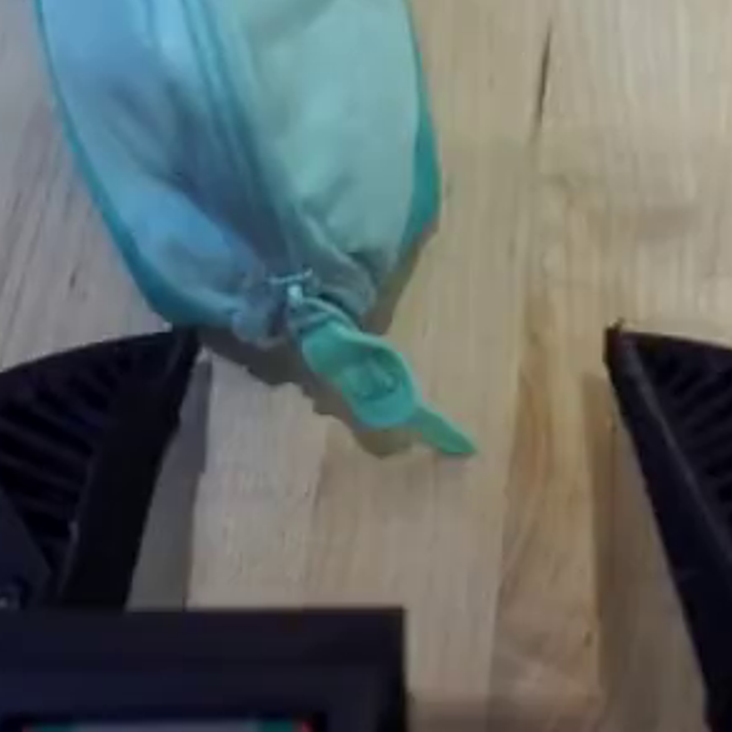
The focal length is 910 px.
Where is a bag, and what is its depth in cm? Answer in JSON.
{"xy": [223, 11], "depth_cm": 16.3}
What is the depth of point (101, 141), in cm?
19.4
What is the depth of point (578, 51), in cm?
26.1
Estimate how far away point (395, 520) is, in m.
0.218
